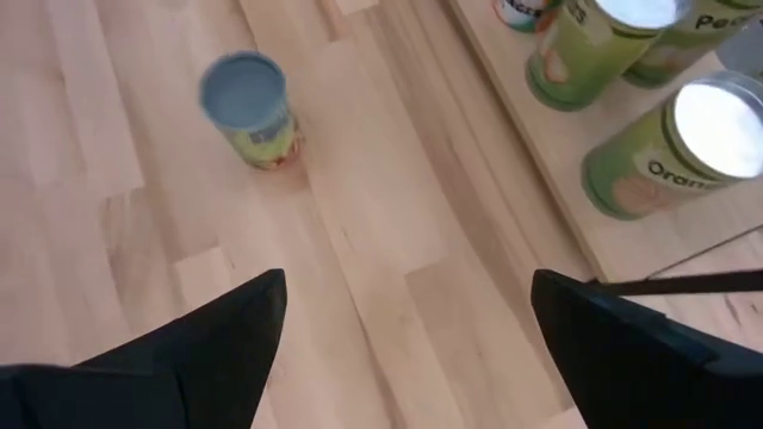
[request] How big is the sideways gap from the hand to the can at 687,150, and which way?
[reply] Right by 16.0 centimetres
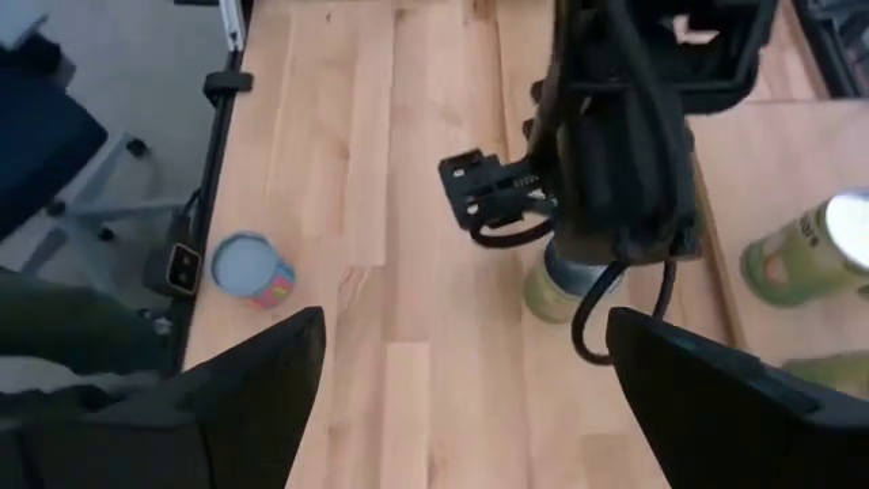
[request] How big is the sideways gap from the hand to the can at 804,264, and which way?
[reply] Right by 27.5 centimetres
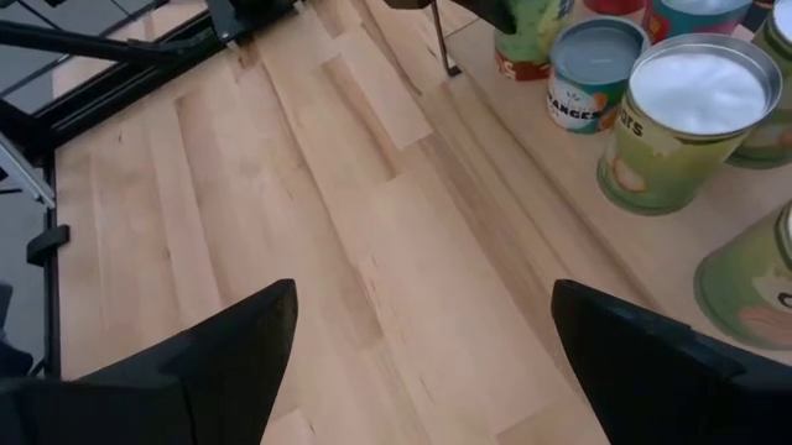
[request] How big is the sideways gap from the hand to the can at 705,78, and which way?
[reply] Right by 15.8 centimetres
